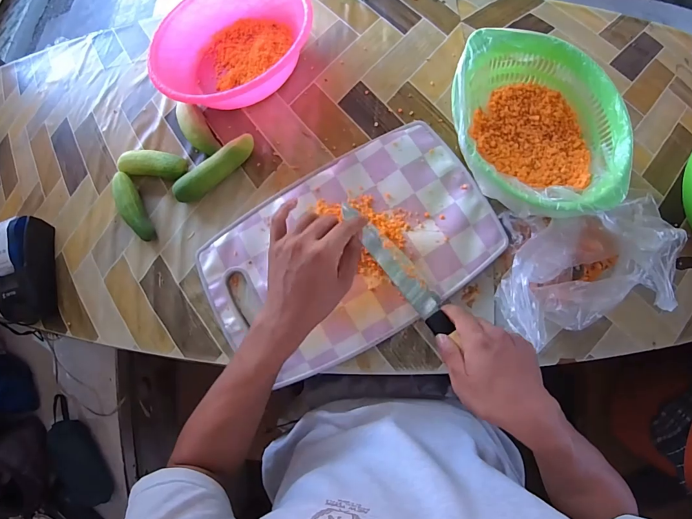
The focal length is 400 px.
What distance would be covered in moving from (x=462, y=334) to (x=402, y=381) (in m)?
0.212

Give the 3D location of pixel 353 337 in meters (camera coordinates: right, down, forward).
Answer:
(0.008, 0.092, 0.460)

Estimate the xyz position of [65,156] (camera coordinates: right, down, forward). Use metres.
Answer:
(-0.505, -0.169, 0.565)

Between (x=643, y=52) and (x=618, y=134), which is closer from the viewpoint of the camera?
(x=618, y=134)

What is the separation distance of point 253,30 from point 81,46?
0.417 meters

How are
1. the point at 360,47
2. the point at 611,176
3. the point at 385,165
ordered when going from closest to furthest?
1. the point at 611,176
2. the point at 385,165
3. the point at 360,47

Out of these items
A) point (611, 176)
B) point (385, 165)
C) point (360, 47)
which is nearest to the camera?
point (611, 176)

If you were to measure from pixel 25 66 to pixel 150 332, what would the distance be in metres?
0.742

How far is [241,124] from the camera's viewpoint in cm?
53.7

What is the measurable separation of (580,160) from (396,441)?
39.4 centimetres

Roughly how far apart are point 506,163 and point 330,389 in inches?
15.00

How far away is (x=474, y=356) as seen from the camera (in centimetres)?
33.7

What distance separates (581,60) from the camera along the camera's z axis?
384 millimetres

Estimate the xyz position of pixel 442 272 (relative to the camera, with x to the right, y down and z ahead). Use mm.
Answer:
(114, 16, 459)

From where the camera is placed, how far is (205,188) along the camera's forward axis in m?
0.502

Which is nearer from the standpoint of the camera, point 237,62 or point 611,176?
point 611,176

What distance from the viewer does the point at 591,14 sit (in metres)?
0.522

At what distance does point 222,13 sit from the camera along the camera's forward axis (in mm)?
546

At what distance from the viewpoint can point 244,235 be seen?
498 mm

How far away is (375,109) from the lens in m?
0.524

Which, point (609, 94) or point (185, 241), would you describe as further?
point (185, 241)

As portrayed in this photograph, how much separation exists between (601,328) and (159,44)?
2.476 ft

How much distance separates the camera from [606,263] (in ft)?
1.479
